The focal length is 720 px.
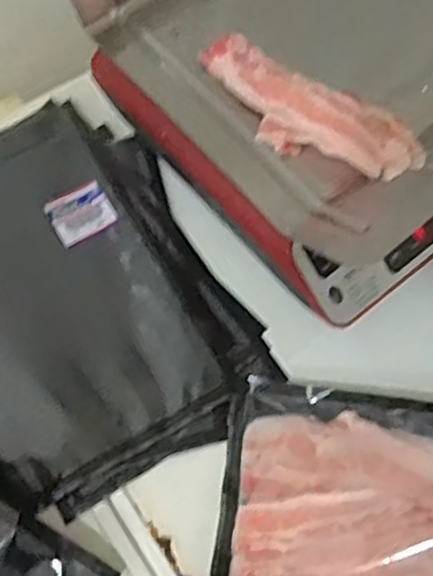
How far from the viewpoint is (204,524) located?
0.522m

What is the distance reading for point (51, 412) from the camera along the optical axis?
566 mm

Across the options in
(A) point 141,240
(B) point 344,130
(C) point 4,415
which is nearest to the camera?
(B) point 344,130

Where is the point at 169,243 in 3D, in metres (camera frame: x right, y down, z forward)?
(-0.040, -0.039, 0.630)

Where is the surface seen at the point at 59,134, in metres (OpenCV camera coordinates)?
(-0.144, -0.142, 0.679)

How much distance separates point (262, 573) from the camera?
0.488 m

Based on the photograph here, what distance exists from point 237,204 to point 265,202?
3.6 cm

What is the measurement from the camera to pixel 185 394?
565 mm

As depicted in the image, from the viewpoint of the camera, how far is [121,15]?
60.7cm

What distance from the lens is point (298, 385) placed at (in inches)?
22.11

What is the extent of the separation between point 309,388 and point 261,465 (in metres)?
0.072

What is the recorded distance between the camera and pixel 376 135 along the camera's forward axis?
514 mm

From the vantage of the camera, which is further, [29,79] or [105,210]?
[29,79]

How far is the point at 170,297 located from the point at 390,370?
7.63 inches

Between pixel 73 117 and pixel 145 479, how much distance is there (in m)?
0.347

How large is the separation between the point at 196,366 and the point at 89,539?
0.151 m

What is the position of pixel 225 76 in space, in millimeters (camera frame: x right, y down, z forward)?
(8, -163, 559)

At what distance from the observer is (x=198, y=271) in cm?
62.0

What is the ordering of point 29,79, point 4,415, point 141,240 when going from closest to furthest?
1. point 4,415
2. point 141,240
3. point 29,79

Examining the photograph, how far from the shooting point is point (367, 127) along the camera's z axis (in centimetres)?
51.5

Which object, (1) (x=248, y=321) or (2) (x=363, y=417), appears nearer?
(2) (x=363, y=417)

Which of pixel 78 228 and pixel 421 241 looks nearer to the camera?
pixel 421 241

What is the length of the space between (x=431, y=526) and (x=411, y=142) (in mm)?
280
